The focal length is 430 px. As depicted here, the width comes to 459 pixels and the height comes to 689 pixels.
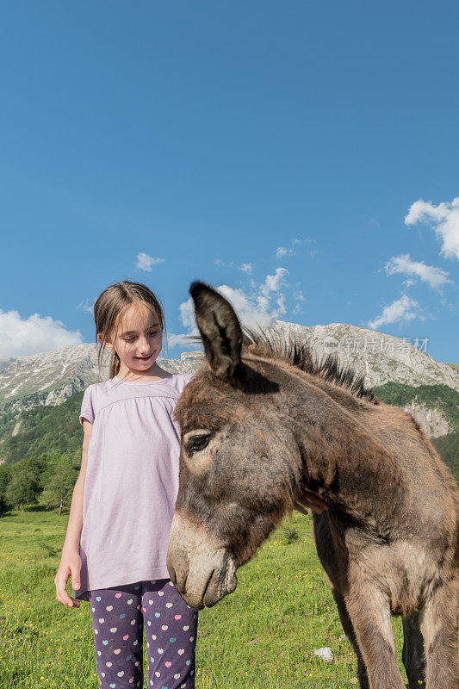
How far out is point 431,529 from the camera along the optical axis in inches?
110

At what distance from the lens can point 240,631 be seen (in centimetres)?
820

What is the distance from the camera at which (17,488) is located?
2901 inches

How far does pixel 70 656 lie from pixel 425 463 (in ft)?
25.3

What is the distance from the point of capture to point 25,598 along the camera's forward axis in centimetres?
1394

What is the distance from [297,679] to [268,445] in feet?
18.0

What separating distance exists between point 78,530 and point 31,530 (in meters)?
50.8

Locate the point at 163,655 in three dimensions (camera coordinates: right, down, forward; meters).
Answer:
(-0.40, 1.89, 2.63)

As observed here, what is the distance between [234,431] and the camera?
254 cm

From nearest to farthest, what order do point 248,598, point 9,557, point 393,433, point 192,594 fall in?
point 192,594 → point 393,433 → point 248,598 → point 9,557

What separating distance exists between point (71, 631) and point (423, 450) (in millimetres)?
9753

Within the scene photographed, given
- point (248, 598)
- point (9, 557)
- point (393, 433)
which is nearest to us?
point (393, 433)

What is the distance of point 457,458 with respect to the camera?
6941 millimetres

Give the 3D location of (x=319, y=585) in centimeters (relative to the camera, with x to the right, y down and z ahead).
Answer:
(208, 558, 1005)

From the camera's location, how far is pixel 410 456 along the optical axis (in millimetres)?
2992

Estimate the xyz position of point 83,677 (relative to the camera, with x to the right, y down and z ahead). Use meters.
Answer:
(-2.25, 5.14, 6.70)

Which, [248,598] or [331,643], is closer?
[331,643]

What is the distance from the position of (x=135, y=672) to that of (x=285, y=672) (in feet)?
15.3

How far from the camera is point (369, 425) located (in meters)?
3.00

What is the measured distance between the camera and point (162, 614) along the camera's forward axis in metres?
2.66

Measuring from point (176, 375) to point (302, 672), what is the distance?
563cm

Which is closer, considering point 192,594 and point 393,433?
point 192,594

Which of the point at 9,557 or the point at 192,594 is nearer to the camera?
the point at 192,594
